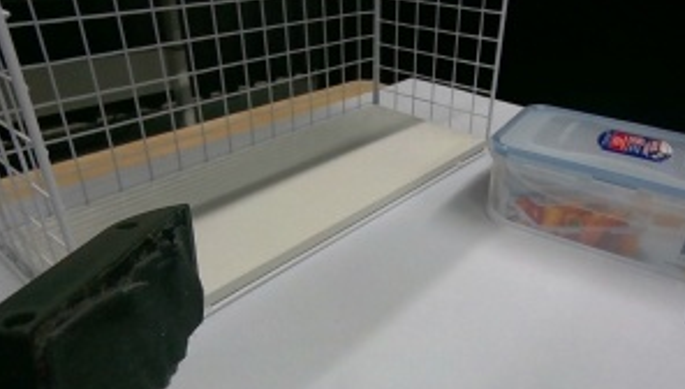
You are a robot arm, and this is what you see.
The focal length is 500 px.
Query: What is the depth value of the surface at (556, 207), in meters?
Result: Approximately 0.357 m.
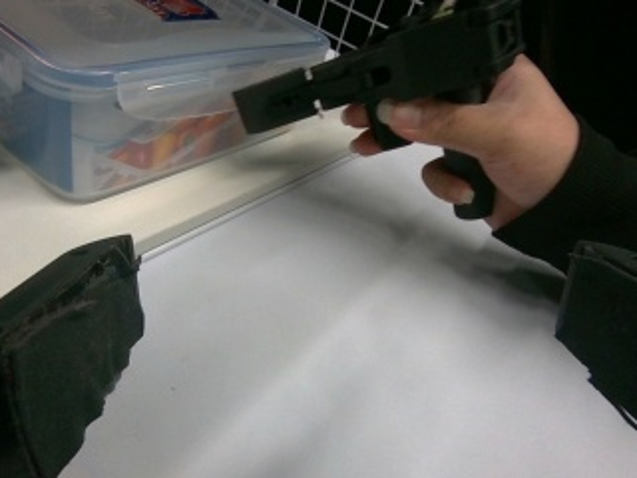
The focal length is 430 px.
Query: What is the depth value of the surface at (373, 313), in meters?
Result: Approximately 0.231 m.
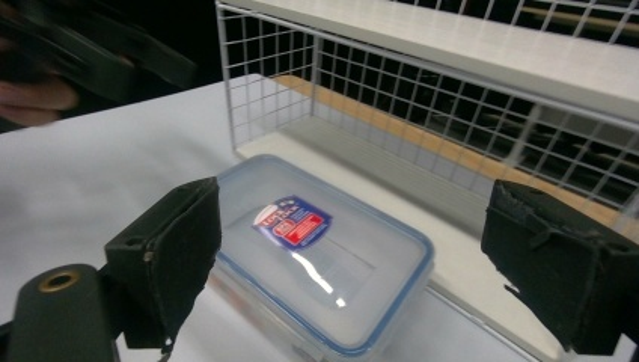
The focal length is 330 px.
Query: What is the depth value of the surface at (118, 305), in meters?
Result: Approximately 0.063 m.
